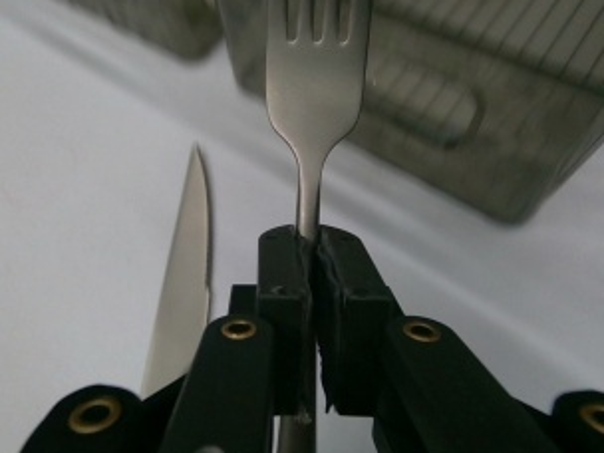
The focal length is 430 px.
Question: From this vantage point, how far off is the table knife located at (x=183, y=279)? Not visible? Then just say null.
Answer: 17.5 cm

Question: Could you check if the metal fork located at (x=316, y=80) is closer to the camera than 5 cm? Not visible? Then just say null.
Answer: no

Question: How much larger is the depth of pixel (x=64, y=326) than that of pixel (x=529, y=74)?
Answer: 4.8 cm

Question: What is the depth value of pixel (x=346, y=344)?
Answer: 7.7 cm

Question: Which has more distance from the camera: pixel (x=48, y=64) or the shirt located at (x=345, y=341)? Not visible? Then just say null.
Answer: null

